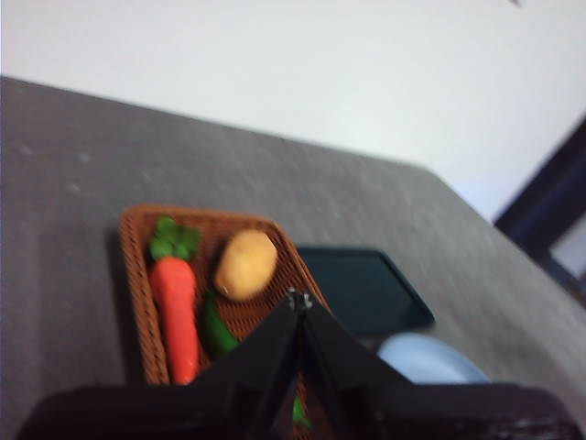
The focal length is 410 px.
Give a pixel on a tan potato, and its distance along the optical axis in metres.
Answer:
(245,264), 0.431 metres

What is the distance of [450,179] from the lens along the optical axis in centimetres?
134.0

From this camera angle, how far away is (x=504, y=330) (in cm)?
70.7

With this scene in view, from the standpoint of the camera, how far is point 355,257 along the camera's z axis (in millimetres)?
659

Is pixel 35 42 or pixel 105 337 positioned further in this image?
pixel 35 42

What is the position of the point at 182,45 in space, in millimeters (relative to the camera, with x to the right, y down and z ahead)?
(-196, -292, 698)

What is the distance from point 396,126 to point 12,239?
0.88 m

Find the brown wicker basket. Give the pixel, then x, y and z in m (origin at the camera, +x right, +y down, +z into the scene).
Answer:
(134, 276), at (-0.144, 0.049, 0.363)

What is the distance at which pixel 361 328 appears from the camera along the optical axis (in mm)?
531

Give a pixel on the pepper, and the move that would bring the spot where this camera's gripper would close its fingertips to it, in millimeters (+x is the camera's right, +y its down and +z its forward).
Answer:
(216, 326), offset (-78, 73, 258)

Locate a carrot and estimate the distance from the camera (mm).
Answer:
(175, 311), 378 mm

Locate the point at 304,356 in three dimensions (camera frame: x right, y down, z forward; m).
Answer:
(0.001, 0.036, 0.111)

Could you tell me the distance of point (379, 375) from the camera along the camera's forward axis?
0.08 m

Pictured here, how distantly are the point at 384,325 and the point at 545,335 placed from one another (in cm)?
39.3

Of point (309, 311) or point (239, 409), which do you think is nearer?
point (239, 409)

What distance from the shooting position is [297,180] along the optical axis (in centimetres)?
79.2

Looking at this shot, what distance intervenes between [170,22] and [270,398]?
710 mm

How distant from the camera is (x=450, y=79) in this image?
1027mm

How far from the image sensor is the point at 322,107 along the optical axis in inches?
36.16

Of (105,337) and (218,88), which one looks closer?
(105,337)

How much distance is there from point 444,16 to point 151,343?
2.885 feet
